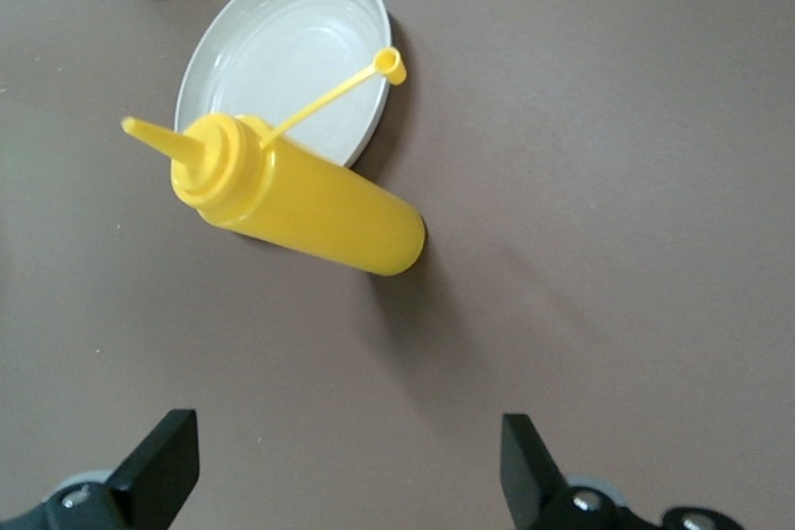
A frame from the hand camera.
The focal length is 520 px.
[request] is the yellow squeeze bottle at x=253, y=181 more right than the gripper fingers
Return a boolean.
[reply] False
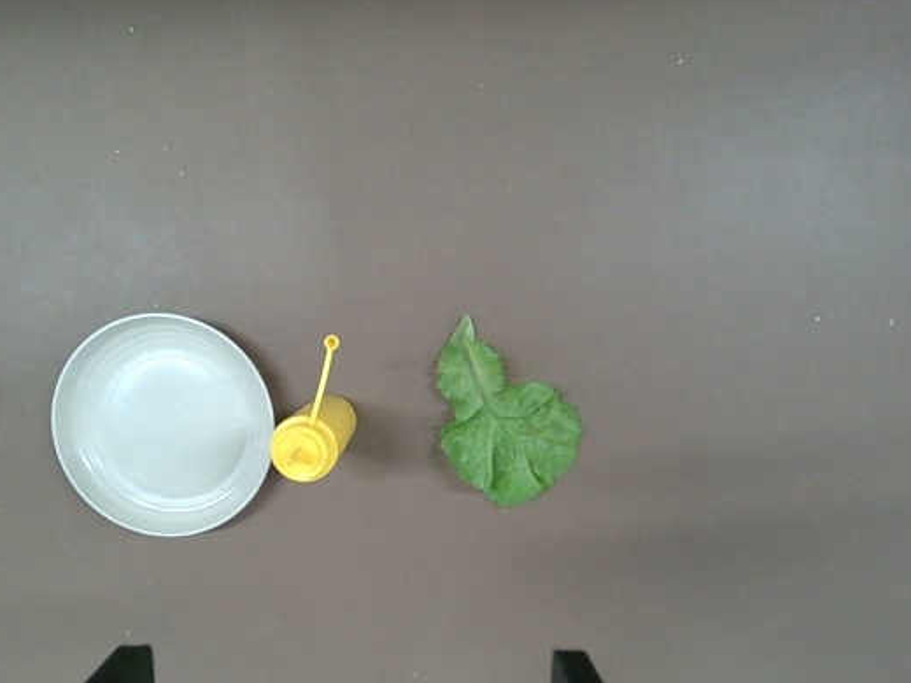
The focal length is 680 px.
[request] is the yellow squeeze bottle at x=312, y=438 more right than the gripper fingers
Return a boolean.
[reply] False
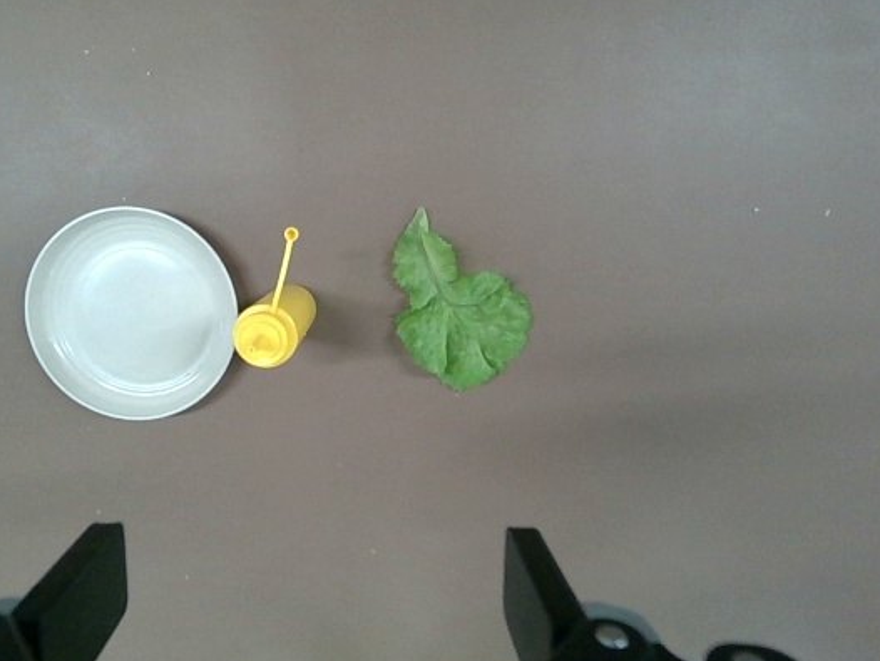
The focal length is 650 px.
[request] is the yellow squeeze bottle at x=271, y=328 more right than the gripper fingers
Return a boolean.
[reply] False
